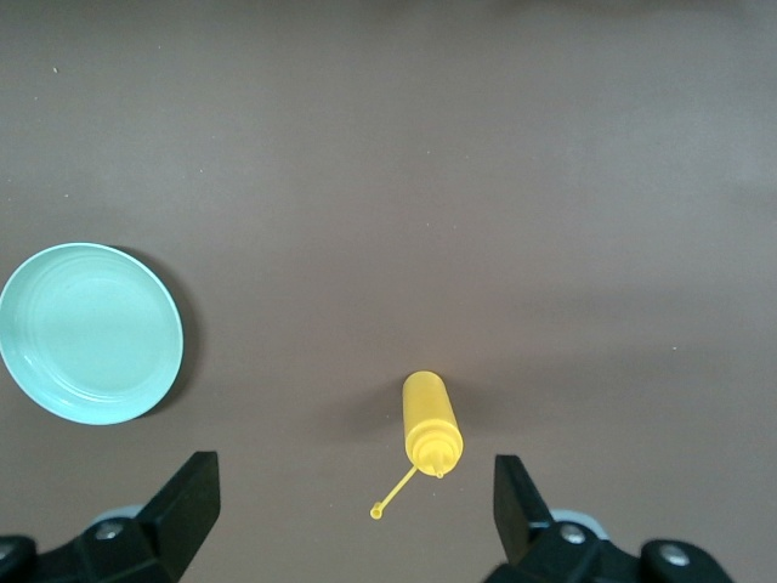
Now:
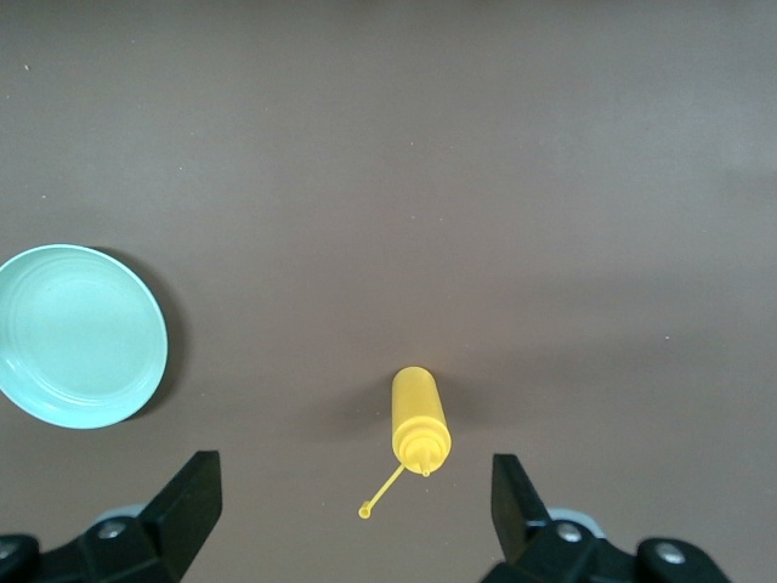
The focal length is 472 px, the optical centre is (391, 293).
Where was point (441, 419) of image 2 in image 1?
[453, 422]
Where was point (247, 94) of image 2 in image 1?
[268, 100]
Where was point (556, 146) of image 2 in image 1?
[569, 157]
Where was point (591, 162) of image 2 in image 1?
[603, 174]
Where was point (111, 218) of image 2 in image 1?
[131, 217]
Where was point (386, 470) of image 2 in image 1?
[398, 472]
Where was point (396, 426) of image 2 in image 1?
[409, 429]
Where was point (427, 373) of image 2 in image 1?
[438, 378]
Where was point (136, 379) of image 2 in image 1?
[150, 377]
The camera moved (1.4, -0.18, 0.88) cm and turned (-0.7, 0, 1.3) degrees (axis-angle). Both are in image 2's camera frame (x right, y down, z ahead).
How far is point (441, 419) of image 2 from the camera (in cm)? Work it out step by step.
Same point in image 1: (453, 422)
Lens distortion: small
Corrected for the turn = (453, 422) rotated by (0.7, 0, -1.3) degrees = (456, 414)
Disparity in x = 456 - 441 = 15 px
Pixels from centre = 456 - 391 = 65 px
Depth = (focal length · move right - pixels from centre · move ahead) / disparity = (472 · 1.4 - 65 · 0.88) / 15 = (660.8 - 57.2) / 15 = 603.6 / 15 = 40.2 cm
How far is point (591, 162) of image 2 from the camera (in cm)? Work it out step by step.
Same point in image 1: (603, 174)
Lens distortion: small
Corrected for the turn = (603, 174) rotated by (0.7, 0, -1.3) degrees = (601, 163)
Disparity in x = 601 - 591 = 10 px
Pixels from centre = 601 - 391 = 210 px
Depth = (focal length · move right - pixels from centre · move ahead) / disparity = (472 · 1.4 - 210 · 0.88) / 10 = (660.8 - 184.8) / 10 = 476 / 10 = 47.6 cm
